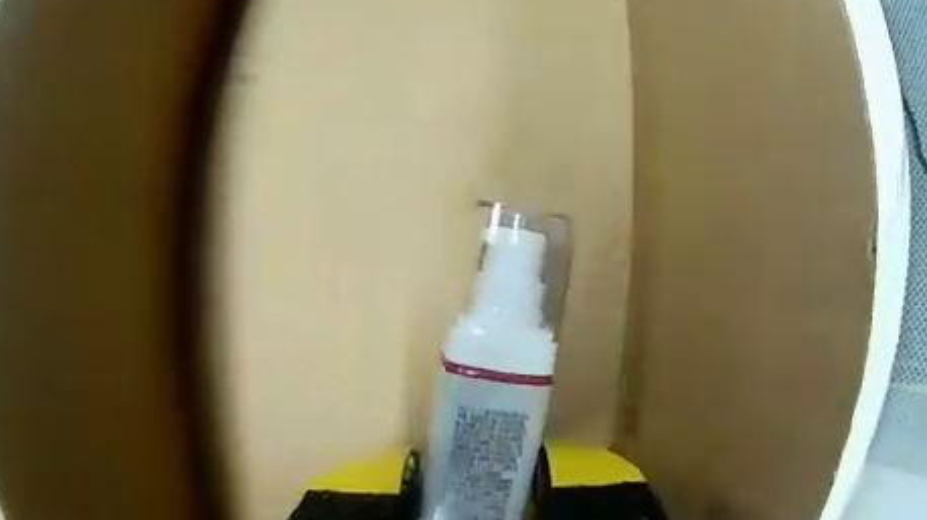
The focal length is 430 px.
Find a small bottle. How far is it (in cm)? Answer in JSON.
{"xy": [500, 347], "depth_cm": 10.0}
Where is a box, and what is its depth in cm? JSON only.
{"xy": [294, 25], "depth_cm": 11.8}
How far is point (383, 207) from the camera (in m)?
0.122
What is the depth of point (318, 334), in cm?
12.3
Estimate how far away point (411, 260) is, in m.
0.123
